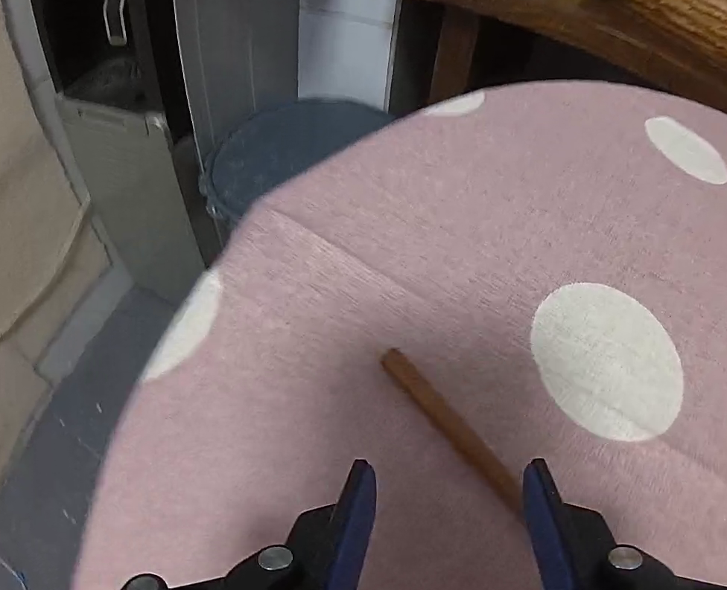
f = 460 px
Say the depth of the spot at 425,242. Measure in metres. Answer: 0.189 metres.
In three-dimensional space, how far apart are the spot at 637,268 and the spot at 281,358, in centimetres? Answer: 16.1 centimetres.
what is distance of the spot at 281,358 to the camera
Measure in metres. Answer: 0.158 metres.
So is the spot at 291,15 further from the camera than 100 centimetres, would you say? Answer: No.
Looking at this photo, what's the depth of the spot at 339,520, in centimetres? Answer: 8.8 centimetres.
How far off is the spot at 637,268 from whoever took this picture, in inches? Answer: 7.3 inches.
